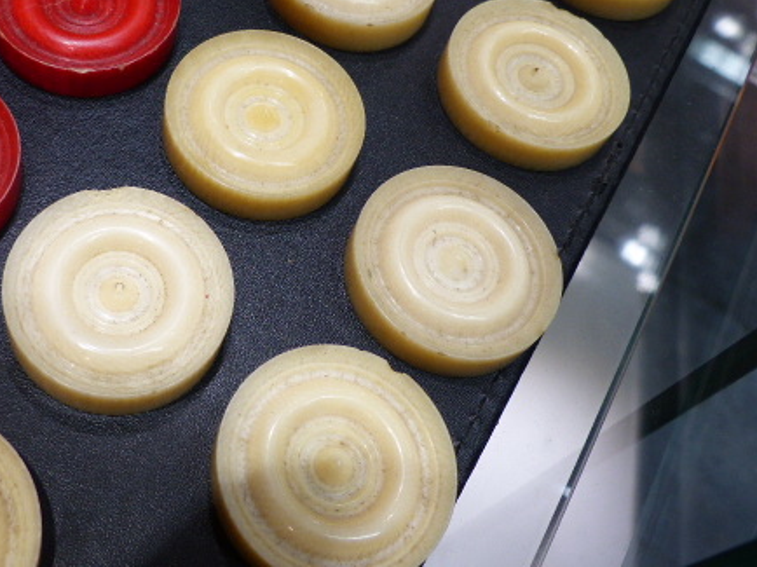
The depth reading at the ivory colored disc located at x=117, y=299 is 21.1 cm.
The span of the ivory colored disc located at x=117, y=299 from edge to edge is 3.2 cm.
